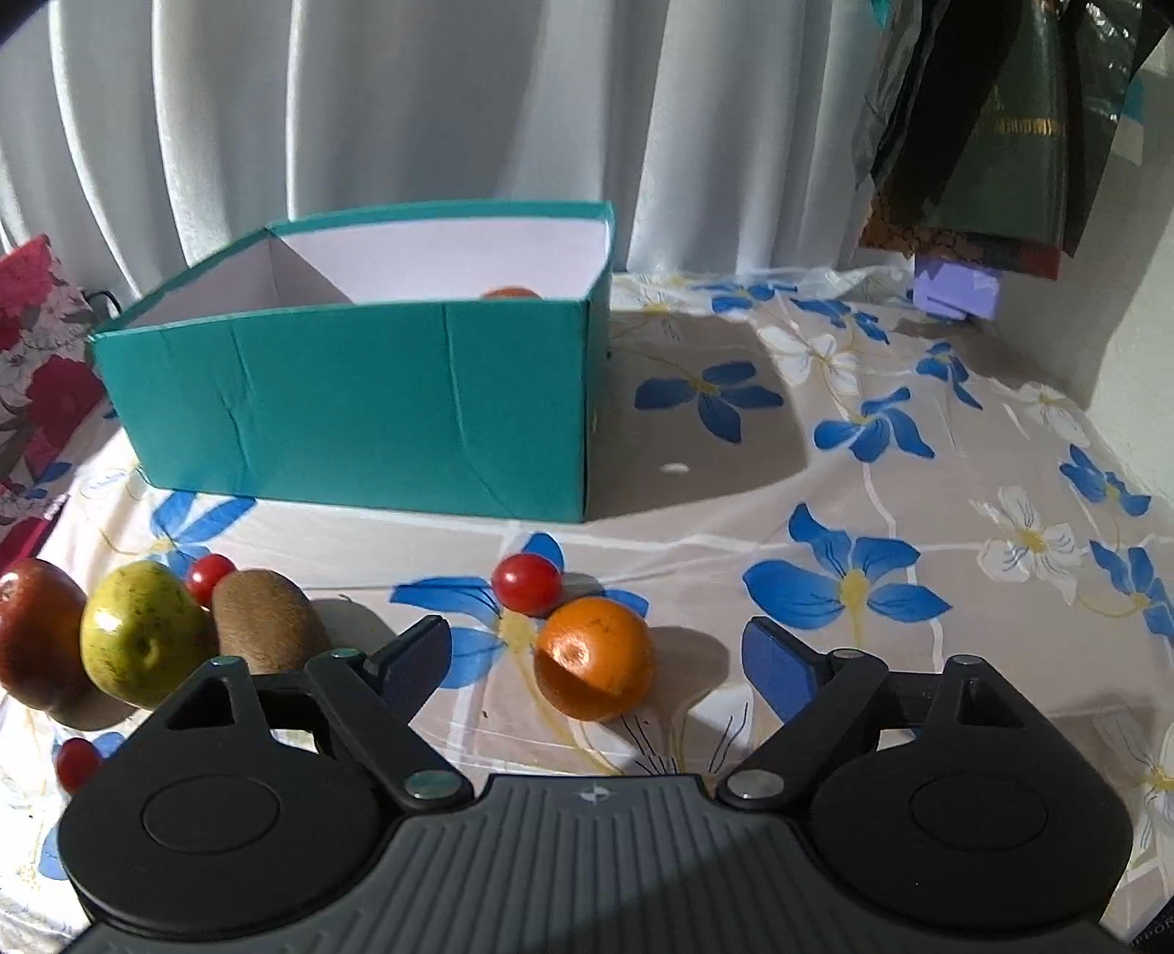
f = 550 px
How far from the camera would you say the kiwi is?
167 millimeters
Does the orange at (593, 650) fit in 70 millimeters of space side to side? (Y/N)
Y
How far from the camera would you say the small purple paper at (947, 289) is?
356 millimeters
